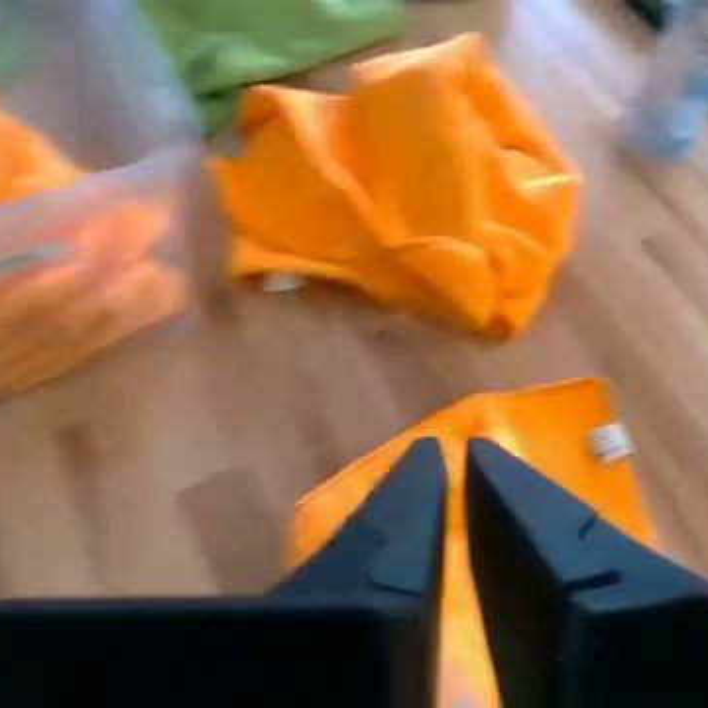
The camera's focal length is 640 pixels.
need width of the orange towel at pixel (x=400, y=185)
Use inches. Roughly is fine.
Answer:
10 inches
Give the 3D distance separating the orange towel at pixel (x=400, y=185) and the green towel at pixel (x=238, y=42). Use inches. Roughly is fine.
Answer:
7 inches
